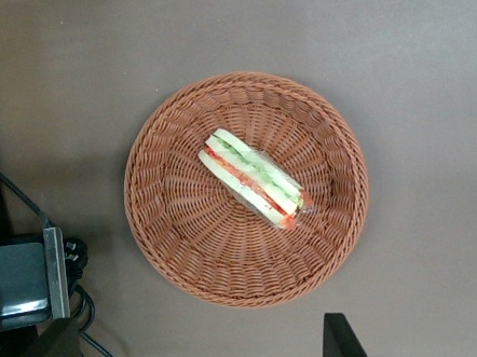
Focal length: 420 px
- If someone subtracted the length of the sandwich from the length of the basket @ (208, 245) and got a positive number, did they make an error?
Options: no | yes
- no
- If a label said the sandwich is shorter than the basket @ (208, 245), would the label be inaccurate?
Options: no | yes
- no
